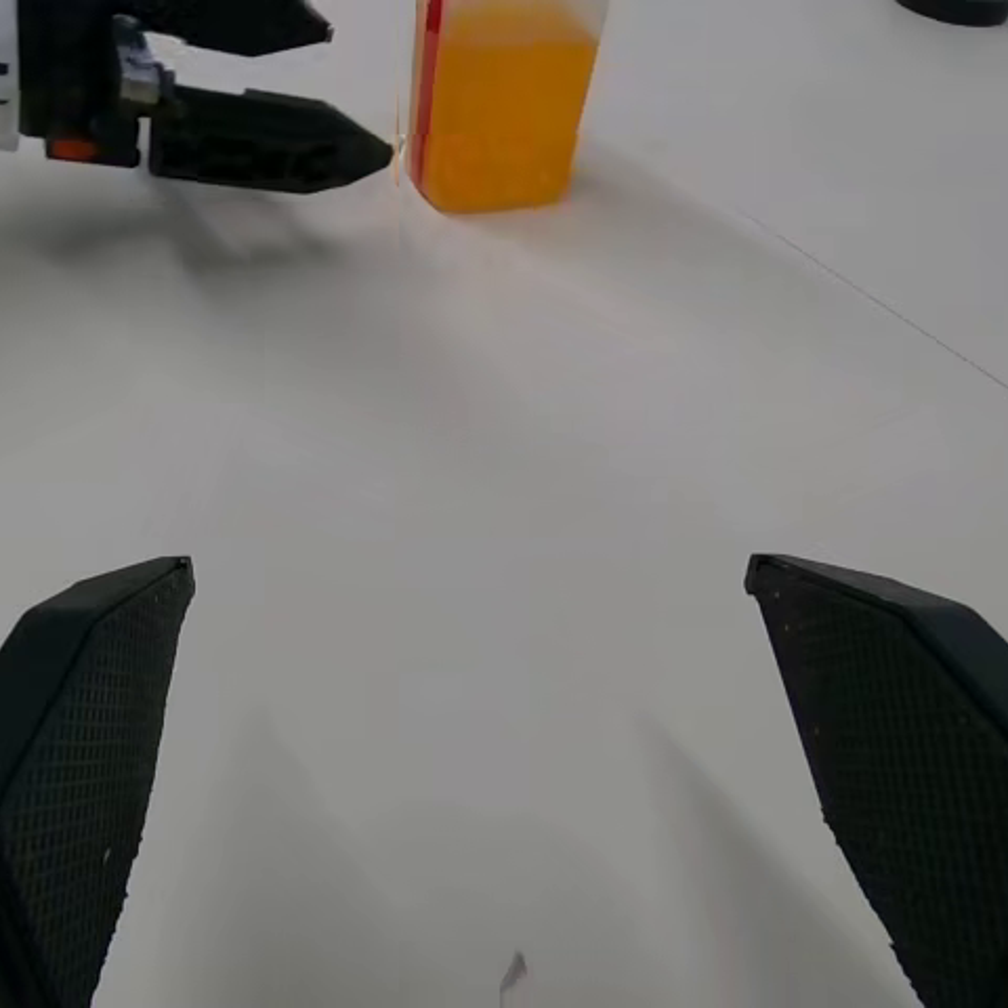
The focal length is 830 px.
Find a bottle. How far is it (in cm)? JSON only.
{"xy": [505, 68], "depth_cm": 26.5}
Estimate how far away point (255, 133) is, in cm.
23.9
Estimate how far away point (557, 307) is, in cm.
26.6
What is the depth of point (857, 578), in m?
0.088
